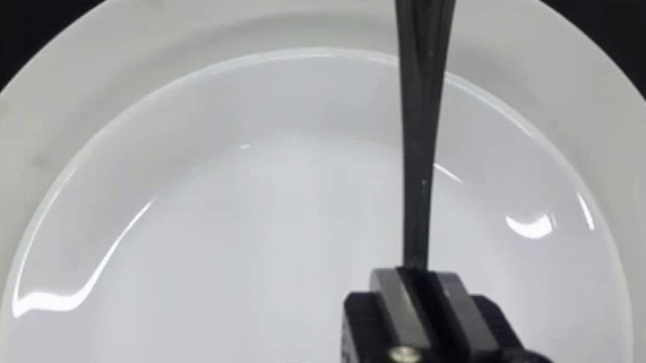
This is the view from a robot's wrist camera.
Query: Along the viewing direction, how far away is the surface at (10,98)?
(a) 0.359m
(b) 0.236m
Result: b
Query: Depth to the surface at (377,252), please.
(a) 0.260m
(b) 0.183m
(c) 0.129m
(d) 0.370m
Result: a
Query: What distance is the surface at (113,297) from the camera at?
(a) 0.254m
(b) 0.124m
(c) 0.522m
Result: a
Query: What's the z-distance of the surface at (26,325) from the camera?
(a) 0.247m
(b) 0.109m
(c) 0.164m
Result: a
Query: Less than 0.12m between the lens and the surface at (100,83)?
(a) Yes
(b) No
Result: b
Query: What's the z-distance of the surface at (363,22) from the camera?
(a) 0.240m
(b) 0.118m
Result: a
